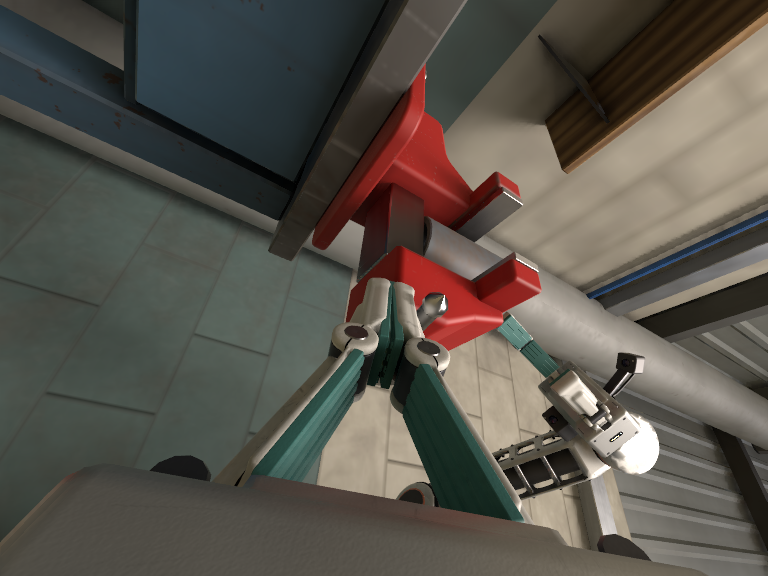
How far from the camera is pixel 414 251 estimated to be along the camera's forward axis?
0.26m

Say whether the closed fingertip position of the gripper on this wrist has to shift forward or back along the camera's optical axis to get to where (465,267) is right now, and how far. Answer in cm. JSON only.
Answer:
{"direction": "forward", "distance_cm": 10.5}

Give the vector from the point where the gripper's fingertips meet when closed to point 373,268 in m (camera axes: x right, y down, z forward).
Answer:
(-0.009, -0.027, 0.079)

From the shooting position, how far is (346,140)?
0.883 feet

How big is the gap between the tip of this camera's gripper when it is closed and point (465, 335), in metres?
0.11

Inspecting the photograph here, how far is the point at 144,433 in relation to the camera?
0.73 meters

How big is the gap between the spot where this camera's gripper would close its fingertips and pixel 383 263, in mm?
73

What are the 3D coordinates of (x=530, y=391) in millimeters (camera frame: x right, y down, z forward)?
(634, 448, 1489)

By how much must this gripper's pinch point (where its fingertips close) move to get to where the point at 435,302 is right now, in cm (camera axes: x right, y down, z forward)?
(2.2, -0.6, -1.5)

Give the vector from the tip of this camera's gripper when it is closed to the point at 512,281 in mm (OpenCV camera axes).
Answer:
(82, -17, 51)

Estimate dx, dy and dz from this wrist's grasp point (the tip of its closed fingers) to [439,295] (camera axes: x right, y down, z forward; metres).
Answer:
(0.024, -0.009, -0.015)

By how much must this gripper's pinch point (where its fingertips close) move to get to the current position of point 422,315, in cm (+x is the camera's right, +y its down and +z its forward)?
(1.7, 0.0, -0.7)

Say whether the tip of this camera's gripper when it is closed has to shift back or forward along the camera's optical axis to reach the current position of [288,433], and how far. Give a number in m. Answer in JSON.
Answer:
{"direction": "back", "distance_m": 0.094}

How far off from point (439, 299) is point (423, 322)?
18 mm

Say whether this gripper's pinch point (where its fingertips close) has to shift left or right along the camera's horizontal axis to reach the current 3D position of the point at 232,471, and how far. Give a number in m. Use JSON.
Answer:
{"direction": "left", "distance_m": 0.033}

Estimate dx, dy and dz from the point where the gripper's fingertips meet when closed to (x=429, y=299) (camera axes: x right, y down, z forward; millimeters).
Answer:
(20, -7, -13)

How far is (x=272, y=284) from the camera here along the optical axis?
1.05 m

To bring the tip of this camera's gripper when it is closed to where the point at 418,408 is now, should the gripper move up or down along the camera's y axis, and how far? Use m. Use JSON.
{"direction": "down", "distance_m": 0.027}
